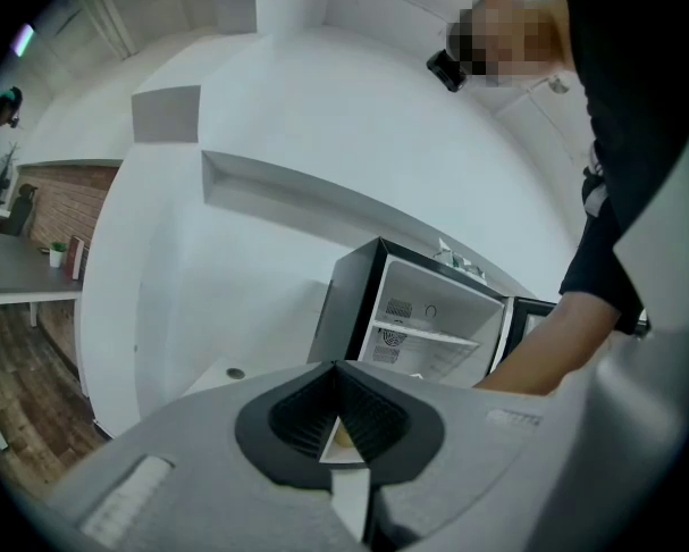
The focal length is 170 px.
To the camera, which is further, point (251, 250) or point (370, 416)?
point (251, 250)

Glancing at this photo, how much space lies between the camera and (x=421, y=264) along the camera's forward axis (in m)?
0.285

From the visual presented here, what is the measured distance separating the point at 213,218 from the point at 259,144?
1.118 feet

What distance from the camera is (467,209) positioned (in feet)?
2.246

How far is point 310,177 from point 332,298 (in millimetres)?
407

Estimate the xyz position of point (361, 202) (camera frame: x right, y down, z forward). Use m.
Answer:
(0.064, -0.273, 0.608)

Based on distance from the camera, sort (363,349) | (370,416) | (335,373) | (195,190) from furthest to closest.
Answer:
(195,190) > (363,349) > (335,373) > (370,416)

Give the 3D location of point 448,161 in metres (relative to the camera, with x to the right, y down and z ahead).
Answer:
(0.515, -0.560, 0.680)

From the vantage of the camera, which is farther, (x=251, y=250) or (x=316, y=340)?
(x=251, y=250)

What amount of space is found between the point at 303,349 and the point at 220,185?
0.771 meters

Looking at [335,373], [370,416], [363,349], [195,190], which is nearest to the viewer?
[370,416]

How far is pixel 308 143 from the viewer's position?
1.679 feet

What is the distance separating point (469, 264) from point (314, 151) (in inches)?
24.34

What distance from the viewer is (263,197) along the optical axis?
0.623m

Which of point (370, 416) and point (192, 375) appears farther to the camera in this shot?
point (192, 375)

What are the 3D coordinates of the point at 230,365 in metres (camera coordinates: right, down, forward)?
(-0.429, 0.340, 0.532)

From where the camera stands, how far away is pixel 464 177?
702 millimetres

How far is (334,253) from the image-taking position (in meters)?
0.681

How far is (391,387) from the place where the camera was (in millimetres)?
72

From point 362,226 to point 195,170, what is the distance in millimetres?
699

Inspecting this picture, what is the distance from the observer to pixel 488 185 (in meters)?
0.766

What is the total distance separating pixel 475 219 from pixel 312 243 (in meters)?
0.769

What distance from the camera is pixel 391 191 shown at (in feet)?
1.907
